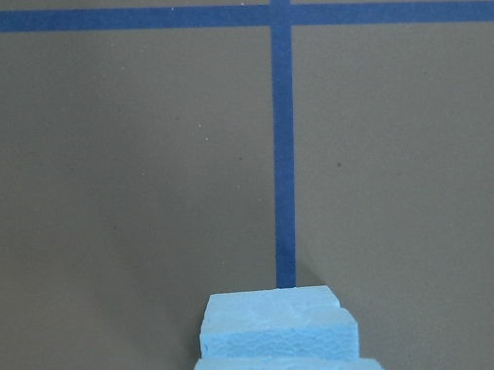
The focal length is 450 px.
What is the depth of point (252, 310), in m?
0.190
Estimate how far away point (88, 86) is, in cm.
21.8
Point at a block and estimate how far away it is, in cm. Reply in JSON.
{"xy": [303, 321], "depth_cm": 17.1}
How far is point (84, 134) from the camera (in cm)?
22.0
